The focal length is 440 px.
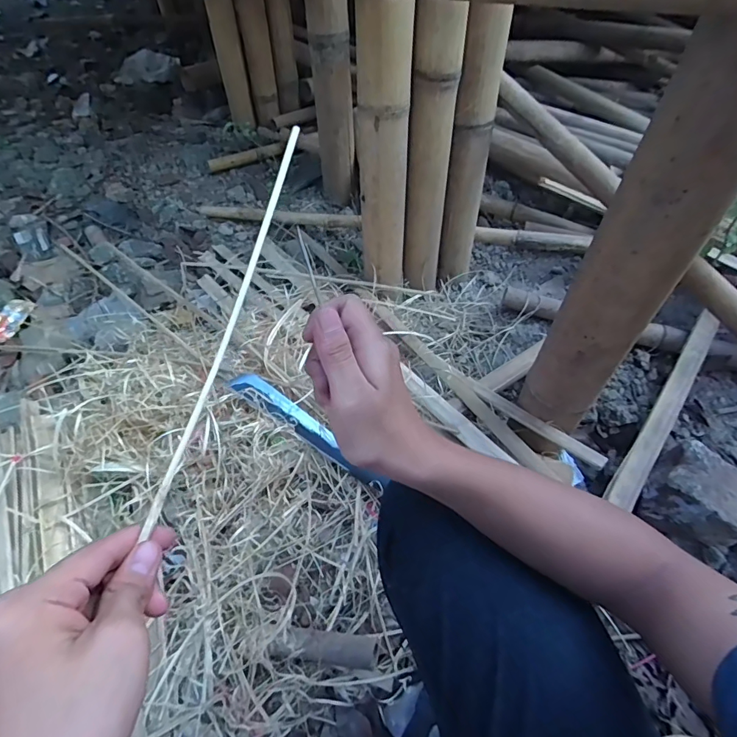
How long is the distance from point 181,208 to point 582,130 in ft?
3.69

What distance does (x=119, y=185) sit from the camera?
1.30 m

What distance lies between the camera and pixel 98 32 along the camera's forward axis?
6.839ft

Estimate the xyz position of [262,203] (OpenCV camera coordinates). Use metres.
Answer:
(-0.315, -0.491, 1.308)

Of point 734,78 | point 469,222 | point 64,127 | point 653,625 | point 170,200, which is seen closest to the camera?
point 653,625

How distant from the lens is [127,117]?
155.1 cm

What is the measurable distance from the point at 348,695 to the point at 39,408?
2.253 ft

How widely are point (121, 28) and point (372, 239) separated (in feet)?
7.17

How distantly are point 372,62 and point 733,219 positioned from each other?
0.54 m

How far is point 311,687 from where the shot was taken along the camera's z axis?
554 millimetres

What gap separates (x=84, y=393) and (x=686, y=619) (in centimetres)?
86.8

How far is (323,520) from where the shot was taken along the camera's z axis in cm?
71.0

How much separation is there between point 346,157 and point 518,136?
440 mm

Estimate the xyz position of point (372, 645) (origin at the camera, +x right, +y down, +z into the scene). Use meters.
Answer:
(0.006, 0.353, 0.565)

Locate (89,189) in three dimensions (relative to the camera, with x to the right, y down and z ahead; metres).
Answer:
(-0.810, -0.521, 1.275)

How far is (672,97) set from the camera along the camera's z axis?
1.263ft

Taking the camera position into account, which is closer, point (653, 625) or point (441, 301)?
point (653, 625)

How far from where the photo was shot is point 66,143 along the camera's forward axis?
1.40m

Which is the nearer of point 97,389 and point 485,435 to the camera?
point 485,435

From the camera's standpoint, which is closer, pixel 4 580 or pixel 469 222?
pixel 4 580

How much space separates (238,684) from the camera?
1.851 ft

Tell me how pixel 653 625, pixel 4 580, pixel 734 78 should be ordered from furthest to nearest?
pixel 4 580, pixel 734 78, pixel 653 625

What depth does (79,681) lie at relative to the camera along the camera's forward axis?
0.17m
